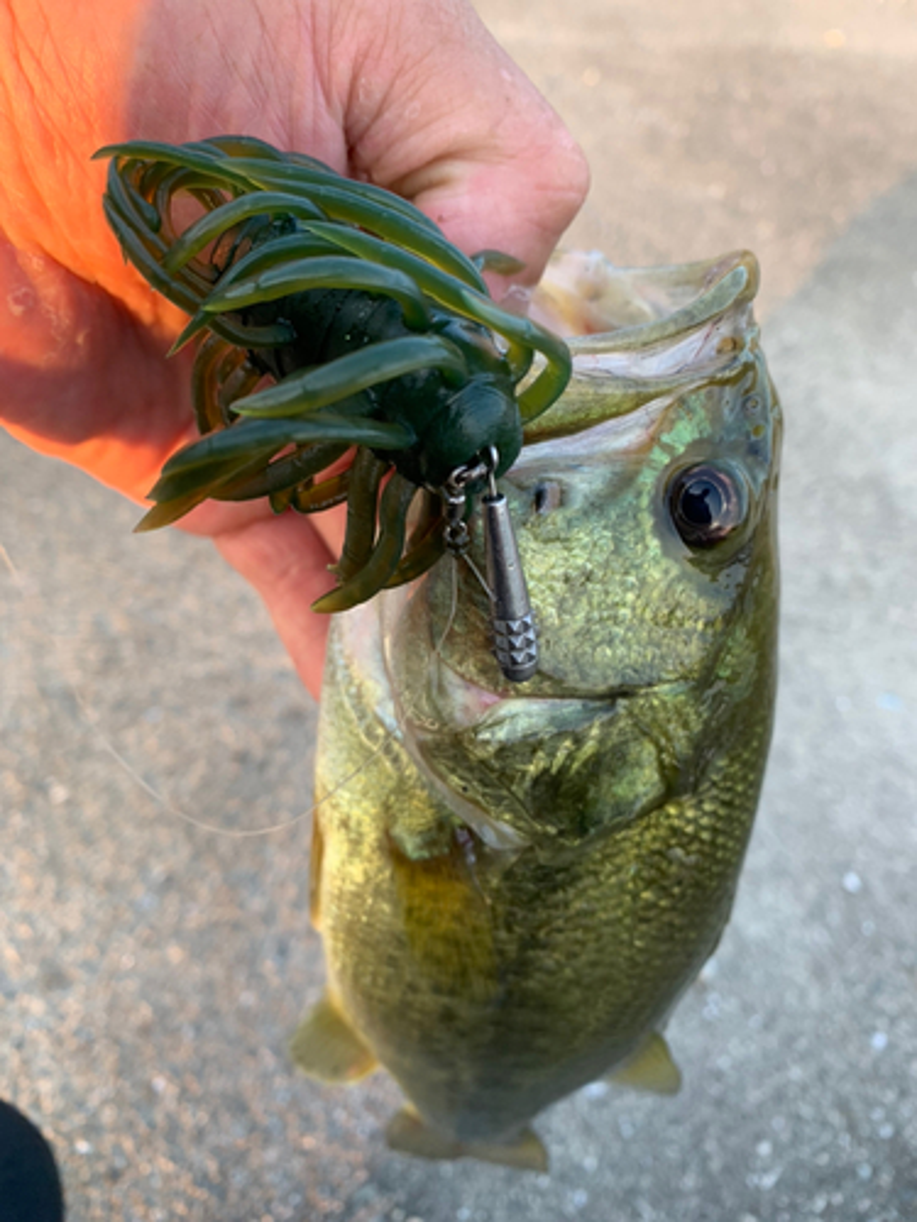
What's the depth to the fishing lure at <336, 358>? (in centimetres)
19.0

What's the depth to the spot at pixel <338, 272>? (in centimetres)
17.8

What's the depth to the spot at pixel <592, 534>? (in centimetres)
23.9

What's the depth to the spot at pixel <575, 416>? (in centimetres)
23.7

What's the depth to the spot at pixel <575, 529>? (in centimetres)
23.8

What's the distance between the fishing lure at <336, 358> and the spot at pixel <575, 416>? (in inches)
2.4

